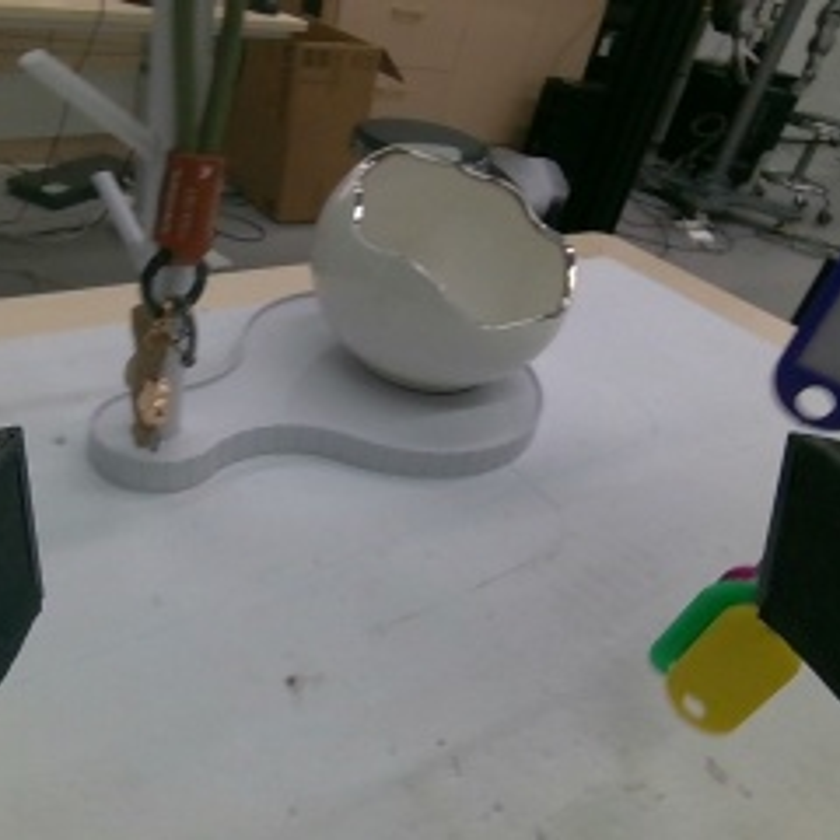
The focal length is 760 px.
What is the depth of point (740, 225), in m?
3.318
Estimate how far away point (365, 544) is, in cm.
31.5
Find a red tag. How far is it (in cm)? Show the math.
Position in the image: (194, 169)
Endpoints: (180, 265), (198, 154)
Size in pixels = √((198 - 180)² + (265 - 154)²) = 112 px
Actual size ≈ 3.7 cm
Distance = focal length × actual size / size in pixels = 760 × 3.7 / 112 = 25.1 cm
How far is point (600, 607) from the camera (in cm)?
30.8
